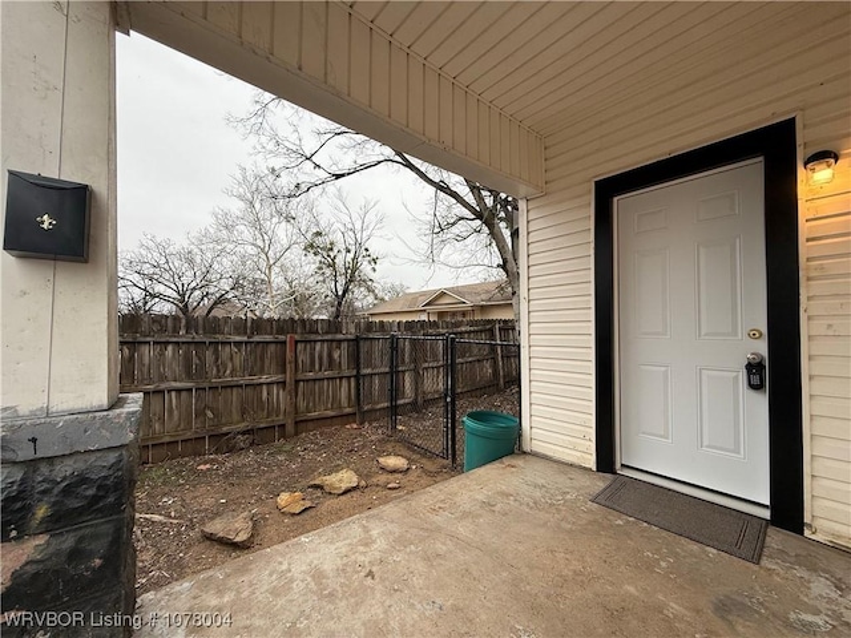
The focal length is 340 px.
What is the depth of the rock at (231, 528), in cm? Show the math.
Edge pixels: (200, 529), (254, 528)
Actual span ≈ 39.1 cm
Span in pixels = sqrt((254 - 200)^2 + (529 - 528)^2) = 54 px
Depth = focal length * actual span / span in pixels = 340 * 39.1 / 54 = 246.2 cm
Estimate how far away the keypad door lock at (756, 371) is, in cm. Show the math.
Edge pixels: (755, 351), (755, 391)
Actual span ≈ 23.6 cm
Span in pixels = 391 - 351 = 40 px
Depth = focal length * actual span / span in pixels = 340 * 23.6 / 40 = 200.6 cm
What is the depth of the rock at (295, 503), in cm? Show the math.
Edge pixels: (276, 505), (314, 504)
Actual span ≈ 32.5 cm
Span in pixels = sqrt((314 - 276)^2 + (505 - 504)^2) = 38 px
Depth = focal length * actual span / span in pixels = 340 * 32.5 / 38 = 290.8 cm
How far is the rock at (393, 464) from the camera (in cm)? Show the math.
Edge pixels: (377, 464), (409, 464)
Actual span ≈ 34.9 cm
Span in pixels = 409 - 377 = 32 px
Depth = focal length * actual span / span in pixels = 340 * 34.9 / 32 = 370.8 cm
